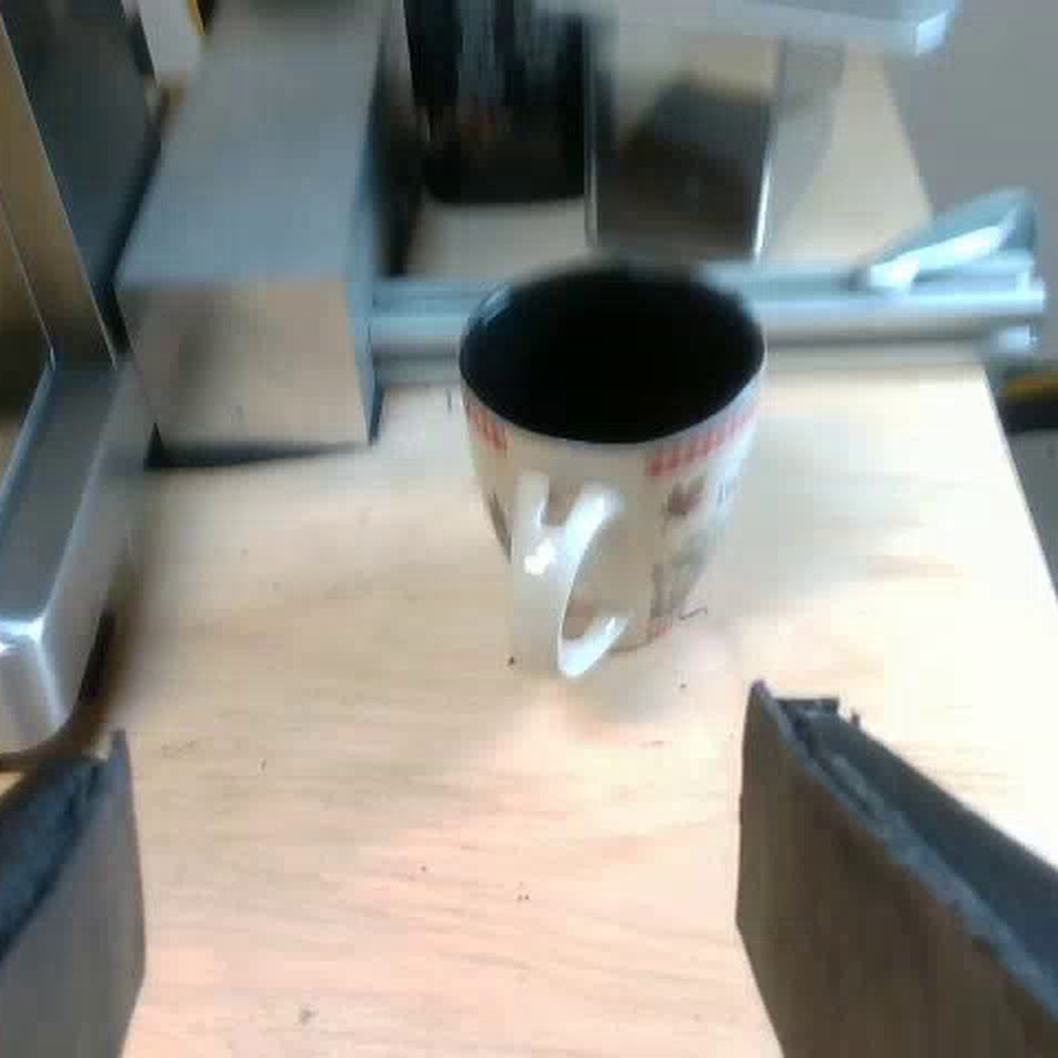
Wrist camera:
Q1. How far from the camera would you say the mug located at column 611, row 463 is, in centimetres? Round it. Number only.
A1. 34

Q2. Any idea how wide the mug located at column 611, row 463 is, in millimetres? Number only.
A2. 73

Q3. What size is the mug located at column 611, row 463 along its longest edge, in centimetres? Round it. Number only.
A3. 11

